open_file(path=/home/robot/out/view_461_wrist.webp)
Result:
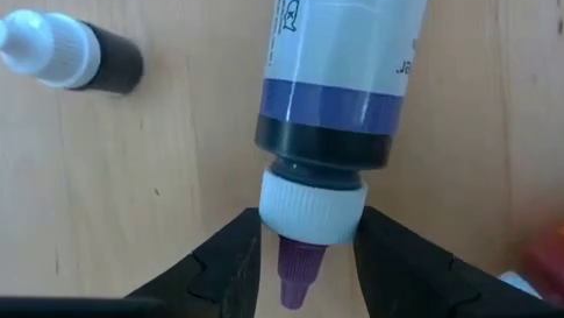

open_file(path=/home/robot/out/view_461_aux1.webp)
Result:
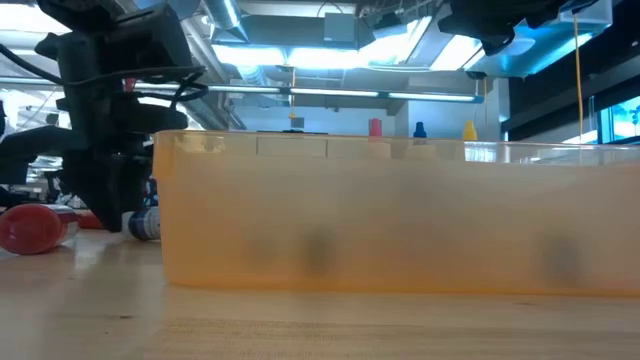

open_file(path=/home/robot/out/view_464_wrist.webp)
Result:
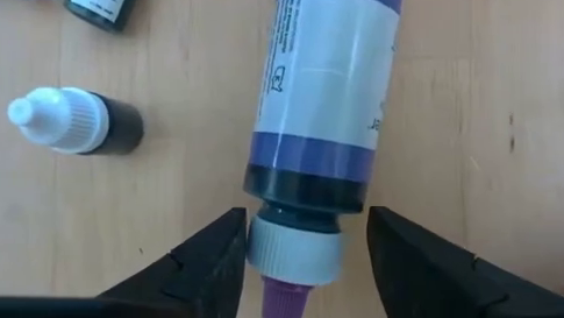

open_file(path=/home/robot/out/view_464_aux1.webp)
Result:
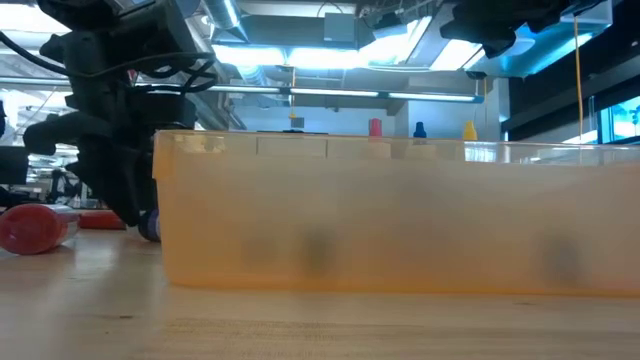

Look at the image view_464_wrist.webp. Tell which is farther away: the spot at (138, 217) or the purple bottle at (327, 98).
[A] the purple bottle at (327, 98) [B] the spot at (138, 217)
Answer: [B]
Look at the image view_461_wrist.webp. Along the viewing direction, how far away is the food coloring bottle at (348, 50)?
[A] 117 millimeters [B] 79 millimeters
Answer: [B]
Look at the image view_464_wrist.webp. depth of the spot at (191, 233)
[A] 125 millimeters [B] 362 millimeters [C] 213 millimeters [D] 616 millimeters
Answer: [A]
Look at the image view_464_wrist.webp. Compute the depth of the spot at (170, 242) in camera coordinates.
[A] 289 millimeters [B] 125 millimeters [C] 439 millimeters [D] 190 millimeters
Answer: [B]
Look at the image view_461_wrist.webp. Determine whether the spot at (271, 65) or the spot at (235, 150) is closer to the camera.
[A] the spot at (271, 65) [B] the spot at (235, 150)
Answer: [A]
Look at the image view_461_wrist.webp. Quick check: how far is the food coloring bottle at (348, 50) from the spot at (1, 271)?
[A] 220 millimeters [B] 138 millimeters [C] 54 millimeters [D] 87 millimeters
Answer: [B]
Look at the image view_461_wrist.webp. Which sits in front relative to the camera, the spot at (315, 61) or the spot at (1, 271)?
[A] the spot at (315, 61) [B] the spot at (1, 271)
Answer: [A]
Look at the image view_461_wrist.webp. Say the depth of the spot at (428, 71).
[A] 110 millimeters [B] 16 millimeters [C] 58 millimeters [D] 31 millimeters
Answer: [A]
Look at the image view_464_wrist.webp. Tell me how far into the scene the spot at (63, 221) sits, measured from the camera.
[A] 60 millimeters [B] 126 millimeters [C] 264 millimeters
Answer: [B]
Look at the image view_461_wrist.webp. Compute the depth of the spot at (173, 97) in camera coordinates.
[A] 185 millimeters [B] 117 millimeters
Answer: [B]
